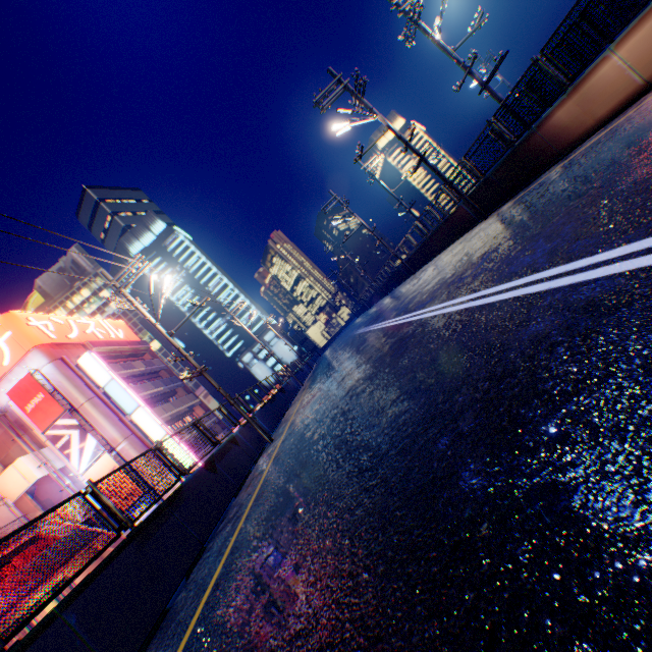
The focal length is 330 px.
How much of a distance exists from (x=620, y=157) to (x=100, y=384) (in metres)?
34.9

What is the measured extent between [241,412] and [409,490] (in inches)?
455

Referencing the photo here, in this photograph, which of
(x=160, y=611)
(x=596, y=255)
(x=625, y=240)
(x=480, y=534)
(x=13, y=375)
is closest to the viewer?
(x=480, y=534)

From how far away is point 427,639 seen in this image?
144 cm

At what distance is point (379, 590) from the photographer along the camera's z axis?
1907 millimetres

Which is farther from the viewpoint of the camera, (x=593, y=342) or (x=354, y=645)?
(x=593, y=342)

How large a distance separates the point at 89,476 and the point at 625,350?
33627 millimetres

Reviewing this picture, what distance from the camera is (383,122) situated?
1466 cm

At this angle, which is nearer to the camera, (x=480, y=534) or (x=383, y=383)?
(x=480, y=534)

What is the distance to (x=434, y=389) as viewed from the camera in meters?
3.66

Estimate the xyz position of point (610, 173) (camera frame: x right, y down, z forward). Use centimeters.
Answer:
(416, -223, 477)

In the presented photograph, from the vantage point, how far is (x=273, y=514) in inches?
191

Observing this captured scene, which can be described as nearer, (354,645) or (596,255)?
(354,645)

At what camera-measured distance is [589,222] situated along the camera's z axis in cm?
389

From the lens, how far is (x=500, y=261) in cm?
598

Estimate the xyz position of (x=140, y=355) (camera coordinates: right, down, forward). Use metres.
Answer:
(-23.45, 3.66, 41.12)

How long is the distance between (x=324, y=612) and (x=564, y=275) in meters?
3.58

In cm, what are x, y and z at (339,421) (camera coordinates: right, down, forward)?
(26, 182, 624)

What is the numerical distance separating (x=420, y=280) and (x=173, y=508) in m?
14.4

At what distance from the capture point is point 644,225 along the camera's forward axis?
9.12 ft

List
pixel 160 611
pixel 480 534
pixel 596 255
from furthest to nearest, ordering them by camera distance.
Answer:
pixel 160 611 → pixel 596 255 → pixel 480 534

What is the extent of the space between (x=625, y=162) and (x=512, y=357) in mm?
4125

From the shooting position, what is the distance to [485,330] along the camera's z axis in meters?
3.84
